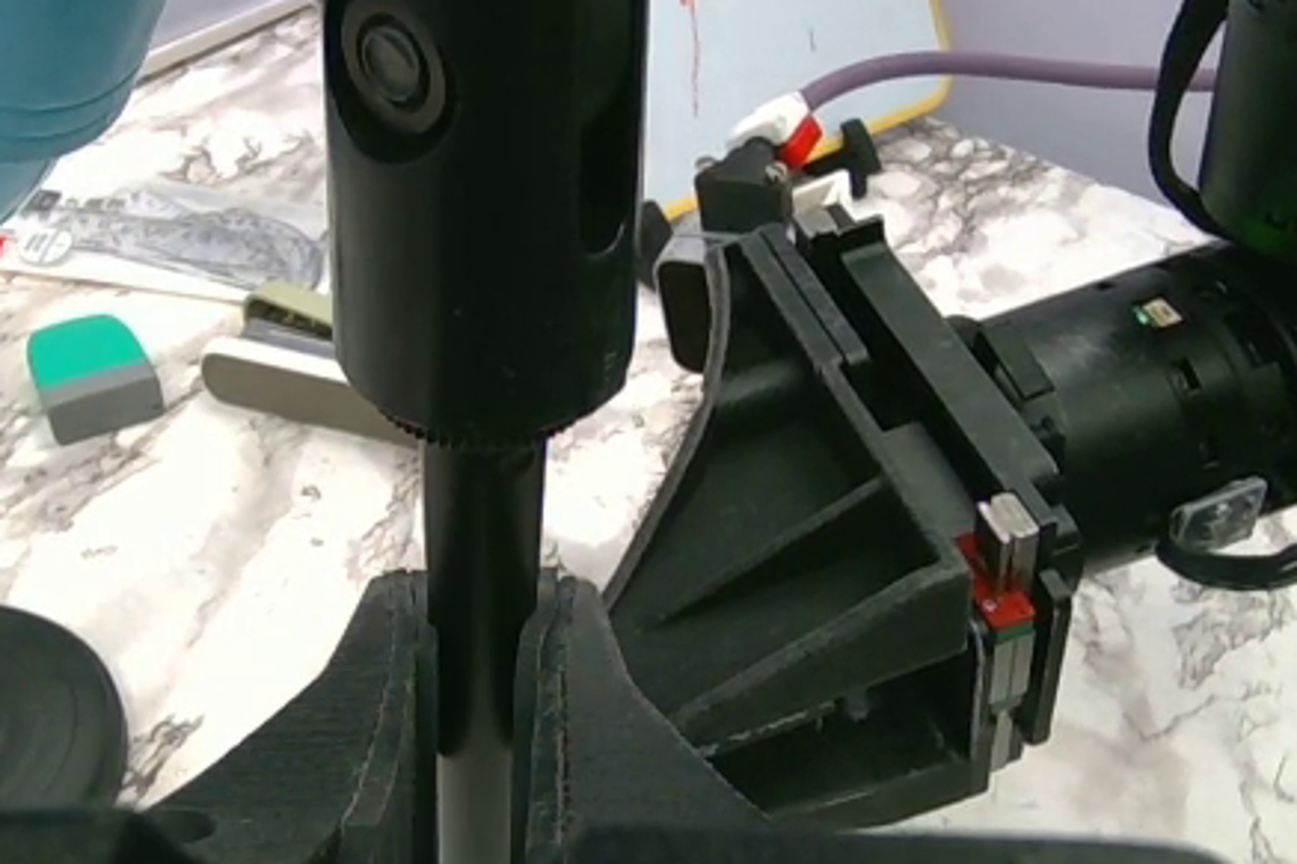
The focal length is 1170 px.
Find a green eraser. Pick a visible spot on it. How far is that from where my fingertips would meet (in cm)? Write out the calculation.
Where the fingertips would meet: pixel (494, 610), depth ≈ 14.9 cm
Green eraser: pixel (93, 372), depth ≈ 45.2 cm
Forward = object depth − fingertip depth = 45.2 − 14.9 = 30.3 cm
Right of the fingertips ≈ -17.0 cm
Down from the fingertips ≈ -5.4 cm
Distance = √(forward² + right² + down²) = √(30.3² + (-17.0)² + (-5.4)²) = 35.2 cm
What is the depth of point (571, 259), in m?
0.086
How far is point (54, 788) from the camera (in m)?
0.335
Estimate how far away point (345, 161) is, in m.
0.086
